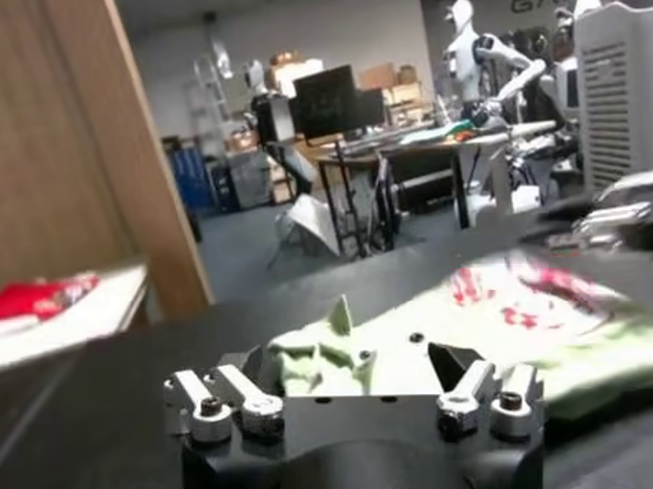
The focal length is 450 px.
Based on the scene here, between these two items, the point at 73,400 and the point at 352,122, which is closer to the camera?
the point at 73,400

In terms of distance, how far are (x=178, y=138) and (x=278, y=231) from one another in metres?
4.289

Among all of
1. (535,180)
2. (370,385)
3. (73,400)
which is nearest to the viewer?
(370,385)

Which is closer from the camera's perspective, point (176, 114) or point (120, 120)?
point (120, 120)

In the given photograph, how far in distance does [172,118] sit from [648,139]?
735.1 cm

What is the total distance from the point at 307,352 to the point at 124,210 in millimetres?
1149

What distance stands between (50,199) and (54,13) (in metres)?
0.511

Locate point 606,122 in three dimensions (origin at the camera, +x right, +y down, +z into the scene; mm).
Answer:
(909, -393, 1449)

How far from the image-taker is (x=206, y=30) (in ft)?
23.699

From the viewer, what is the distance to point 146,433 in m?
0.412

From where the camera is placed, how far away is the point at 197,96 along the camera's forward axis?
7.456 meters

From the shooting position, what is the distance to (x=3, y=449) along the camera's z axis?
442 millimetres

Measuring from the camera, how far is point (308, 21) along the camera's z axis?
733.4 centimetres

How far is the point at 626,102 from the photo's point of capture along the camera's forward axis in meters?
1.332

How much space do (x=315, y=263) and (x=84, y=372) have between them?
2873mm

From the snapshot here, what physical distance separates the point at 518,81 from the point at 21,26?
2437 mm

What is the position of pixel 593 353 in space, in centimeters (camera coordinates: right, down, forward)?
(18.9, 7.7, 31.6)

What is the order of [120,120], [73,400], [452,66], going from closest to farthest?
[73,400], [120,120], [452,66]

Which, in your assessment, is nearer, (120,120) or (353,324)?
(353,324)

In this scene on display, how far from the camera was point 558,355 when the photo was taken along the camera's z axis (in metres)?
0.316

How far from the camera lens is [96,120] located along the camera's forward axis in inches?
49.64

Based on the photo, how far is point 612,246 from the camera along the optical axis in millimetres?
358

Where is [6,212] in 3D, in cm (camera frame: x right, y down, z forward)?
(-91.4, -9.2, 128.1)
